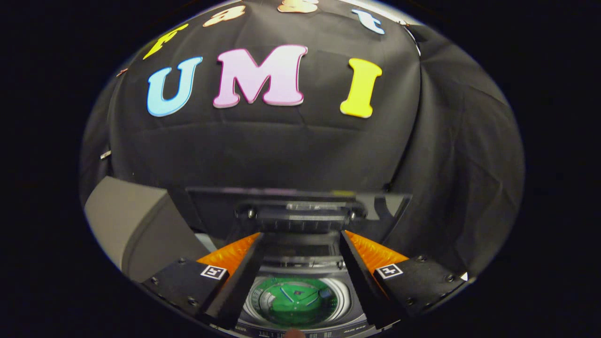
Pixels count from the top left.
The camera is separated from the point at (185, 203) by 70 cm.
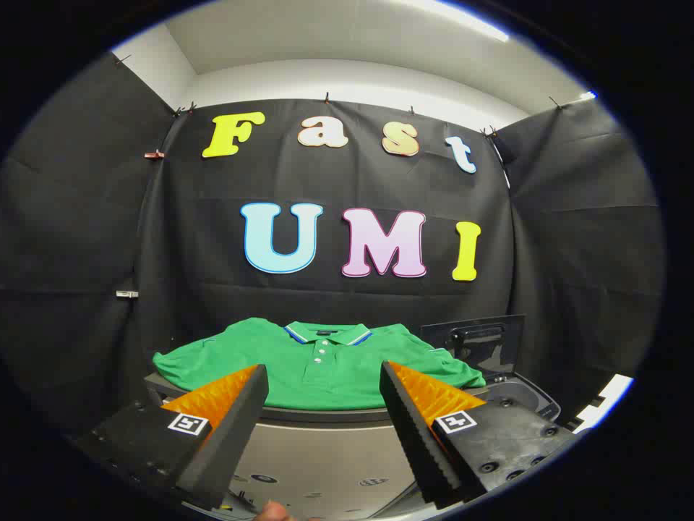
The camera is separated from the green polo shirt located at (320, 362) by 28 cm.
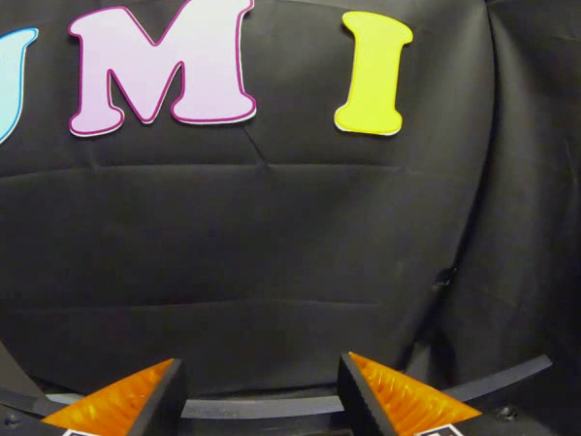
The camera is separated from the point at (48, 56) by 40 cm.
